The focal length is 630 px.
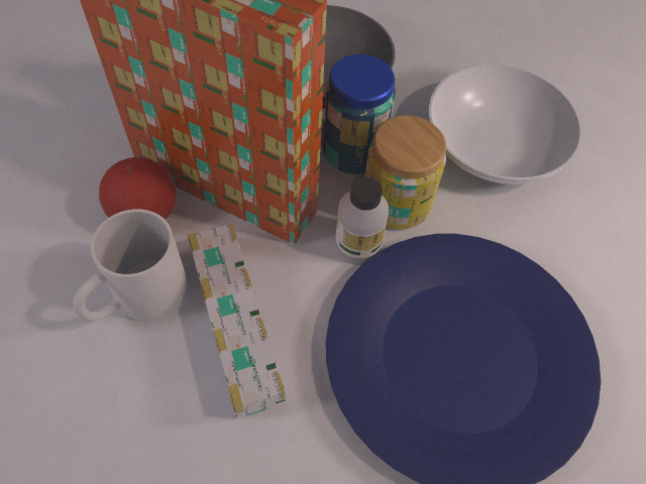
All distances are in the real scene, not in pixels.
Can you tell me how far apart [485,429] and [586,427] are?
0.092 m

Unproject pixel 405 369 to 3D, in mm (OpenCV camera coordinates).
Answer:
(80, 123, 609)

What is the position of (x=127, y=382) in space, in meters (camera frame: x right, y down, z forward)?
(-0.183, 0.132, 0.599)

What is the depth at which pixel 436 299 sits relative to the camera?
0.650 metres

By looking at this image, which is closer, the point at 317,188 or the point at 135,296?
the point at 135,296

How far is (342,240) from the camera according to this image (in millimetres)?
647

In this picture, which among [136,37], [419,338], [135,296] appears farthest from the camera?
[419,338]

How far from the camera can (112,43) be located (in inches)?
22.08

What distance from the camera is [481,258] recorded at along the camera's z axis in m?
0.667

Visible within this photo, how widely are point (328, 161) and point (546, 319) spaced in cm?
29.7

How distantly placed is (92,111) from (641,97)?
0.699 meters

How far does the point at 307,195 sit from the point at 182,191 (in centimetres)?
16.0

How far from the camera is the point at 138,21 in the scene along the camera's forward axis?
0.517 m

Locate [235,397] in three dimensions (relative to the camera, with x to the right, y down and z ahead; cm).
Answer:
(-7.6, 13.7, 55.8)

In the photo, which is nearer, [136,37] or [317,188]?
[136,37]

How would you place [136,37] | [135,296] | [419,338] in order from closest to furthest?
1. [136,37]
2. [135,296]
3. [419,338]

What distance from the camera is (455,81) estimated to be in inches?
30.21

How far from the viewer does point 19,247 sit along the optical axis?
2.202 ft

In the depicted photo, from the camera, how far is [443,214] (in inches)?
27.99

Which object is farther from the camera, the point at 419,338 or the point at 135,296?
the point at 419,338

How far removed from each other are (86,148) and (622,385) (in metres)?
0.634

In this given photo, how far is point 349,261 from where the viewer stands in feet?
2.199

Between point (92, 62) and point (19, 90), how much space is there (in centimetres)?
9.4
